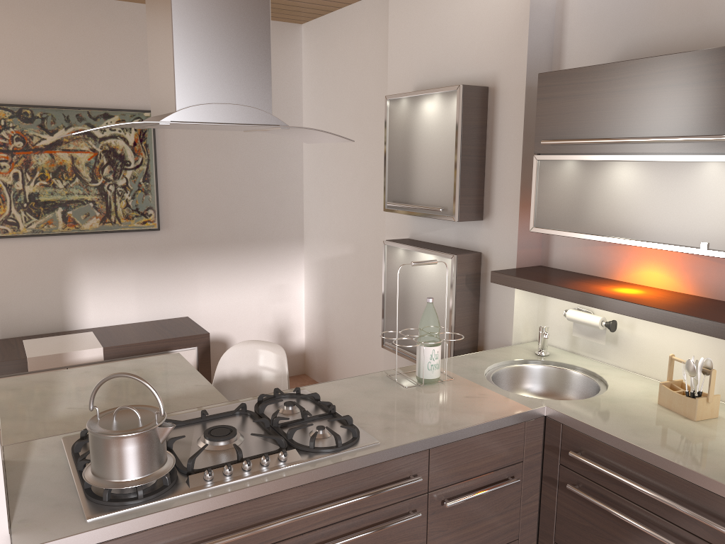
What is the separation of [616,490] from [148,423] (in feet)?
4.53

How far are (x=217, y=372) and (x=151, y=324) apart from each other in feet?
4.57

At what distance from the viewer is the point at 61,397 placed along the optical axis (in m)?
2.57

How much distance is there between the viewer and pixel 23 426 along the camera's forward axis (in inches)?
89.8

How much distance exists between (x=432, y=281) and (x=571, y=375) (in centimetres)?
79

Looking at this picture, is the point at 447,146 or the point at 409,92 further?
the point at 409,92

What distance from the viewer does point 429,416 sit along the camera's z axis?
2.04 meters

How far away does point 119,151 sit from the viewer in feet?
13.5

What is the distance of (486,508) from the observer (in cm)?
205

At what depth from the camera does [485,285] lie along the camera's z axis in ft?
9.66

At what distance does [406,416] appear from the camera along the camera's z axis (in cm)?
204

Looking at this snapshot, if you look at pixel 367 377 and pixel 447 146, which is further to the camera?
pixel 447 146

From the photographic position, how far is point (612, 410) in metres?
2.10

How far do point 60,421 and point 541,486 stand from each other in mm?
1761

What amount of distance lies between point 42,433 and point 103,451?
91 centimetres

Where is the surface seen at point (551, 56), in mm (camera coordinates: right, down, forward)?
(804, -918, 2674)

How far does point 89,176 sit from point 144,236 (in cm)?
52

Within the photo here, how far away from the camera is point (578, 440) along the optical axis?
202cm

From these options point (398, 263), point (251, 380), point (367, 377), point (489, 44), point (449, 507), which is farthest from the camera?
point (398, 263)

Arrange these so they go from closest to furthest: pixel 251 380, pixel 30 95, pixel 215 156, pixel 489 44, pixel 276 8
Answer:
pixel 489 44
pixel 251 380
pixel 30 95
pixel 276 8
pixel 215 156

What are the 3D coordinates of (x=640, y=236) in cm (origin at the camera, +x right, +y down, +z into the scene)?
(91, -12, 205)

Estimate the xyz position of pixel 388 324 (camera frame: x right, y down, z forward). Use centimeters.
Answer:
(14, 29, 340)

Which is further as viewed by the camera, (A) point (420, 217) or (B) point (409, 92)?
(A) point (420, 217)
